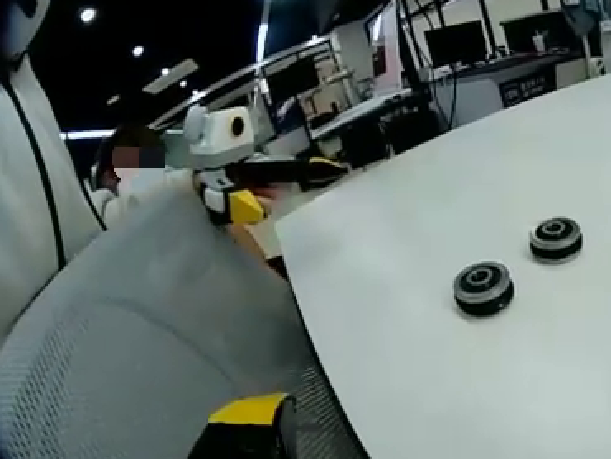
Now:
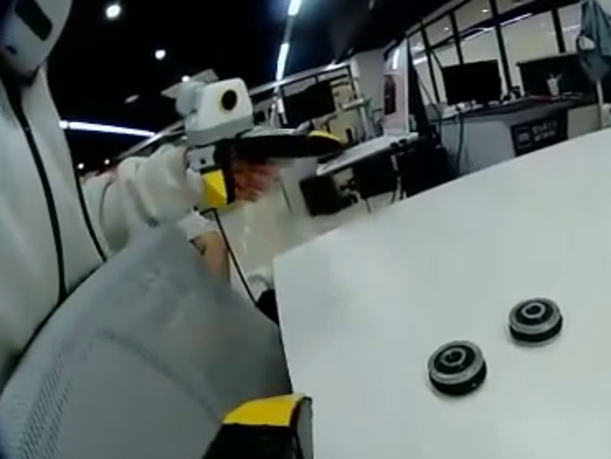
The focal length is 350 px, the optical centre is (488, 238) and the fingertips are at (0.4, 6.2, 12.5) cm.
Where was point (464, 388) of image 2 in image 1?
[490, 308]
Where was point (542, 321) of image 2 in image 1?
[562, 237]
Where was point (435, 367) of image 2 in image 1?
[460, 286]
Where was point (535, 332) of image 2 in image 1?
[556, 248]
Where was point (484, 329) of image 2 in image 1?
[507, 250]
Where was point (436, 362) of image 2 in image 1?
[462, 281]
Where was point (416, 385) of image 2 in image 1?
[441, 311]
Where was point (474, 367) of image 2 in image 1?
[501, 286]
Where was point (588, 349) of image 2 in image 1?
[608, 268]
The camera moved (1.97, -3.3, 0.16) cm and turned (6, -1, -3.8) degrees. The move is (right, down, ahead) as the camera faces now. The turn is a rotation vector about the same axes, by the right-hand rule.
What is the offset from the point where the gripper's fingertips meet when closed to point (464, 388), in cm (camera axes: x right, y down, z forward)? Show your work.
Match in image 1: (490, 308)
Lens distortion: too large to triangulate
Depth by eye: about 23.1 cm
Right of the camera: about -1.7 cm
Down from the camera: about 10.6 cm
Offset = (right, down, depth) - fingertips = (-1.7, 10.6, 23.1) - (0.4, 6.2, 12.5) = (-2.1, 4.4, 10.6) cm
Is that point where the fingertips would close? no
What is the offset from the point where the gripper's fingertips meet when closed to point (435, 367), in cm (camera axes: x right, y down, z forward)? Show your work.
Match in image 1: (460, 286)
Lens distortion: too large to triangulate
Depth by eye: about 24.1 cm
Right of the camera: about -3.9 cm
Down from the camera: about 9.4 cm
Offset = (right, down, depth) - fingertips = (-3.9, 9.4, 24.1) - (0.4, 6.2, 12.5) = (-4.3, 3.2, 11.6) cm
Is that point where the fingertips would close? no
